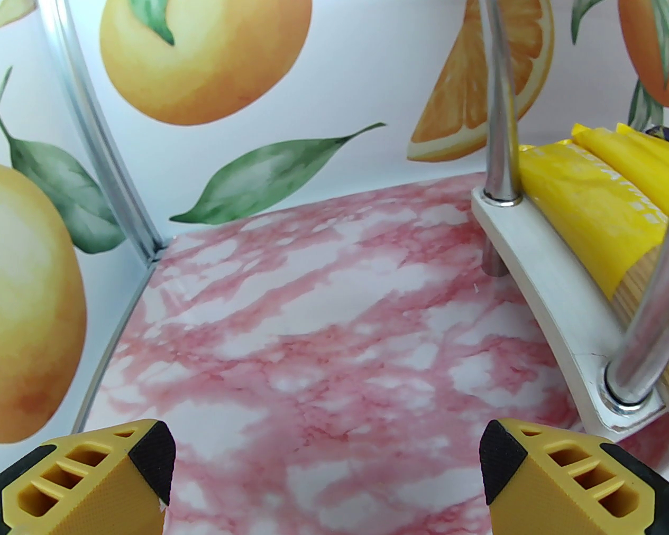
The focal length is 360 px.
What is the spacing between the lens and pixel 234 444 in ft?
0.65

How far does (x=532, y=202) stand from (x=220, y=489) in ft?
0.89

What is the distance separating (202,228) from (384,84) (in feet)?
1.03

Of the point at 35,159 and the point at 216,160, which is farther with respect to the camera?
the point at 216,160

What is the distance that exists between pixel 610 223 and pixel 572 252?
33mm

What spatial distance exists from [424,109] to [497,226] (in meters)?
0.25

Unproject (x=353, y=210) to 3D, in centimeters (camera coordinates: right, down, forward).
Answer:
(2.1, -6.2, 38.7)

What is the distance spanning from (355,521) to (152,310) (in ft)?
0.93

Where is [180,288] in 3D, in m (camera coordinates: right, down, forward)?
(-0.161, 0.022, 0.350)

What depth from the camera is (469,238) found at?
305 mm

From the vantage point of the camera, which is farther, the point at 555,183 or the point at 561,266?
the point at 555,183

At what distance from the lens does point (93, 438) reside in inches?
2.65

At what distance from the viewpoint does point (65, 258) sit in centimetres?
32.8

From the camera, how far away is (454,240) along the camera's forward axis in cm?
30.7

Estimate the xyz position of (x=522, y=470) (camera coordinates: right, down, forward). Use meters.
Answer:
(0.047, 0.049, 0.067)

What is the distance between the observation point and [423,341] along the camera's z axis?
232 millimetres

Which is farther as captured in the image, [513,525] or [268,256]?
[268,256]

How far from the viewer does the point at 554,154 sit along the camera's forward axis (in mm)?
206

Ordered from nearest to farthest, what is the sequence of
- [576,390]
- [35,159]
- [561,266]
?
[576,390], [561,266], [35,159]

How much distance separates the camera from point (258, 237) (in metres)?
0.39

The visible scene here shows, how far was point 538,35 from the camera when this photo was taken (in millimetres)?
307

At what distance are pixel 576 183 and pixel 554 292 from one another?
0.247 feet

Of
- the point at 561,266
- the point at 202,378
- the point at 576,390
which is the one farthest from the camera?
the point at 202,378
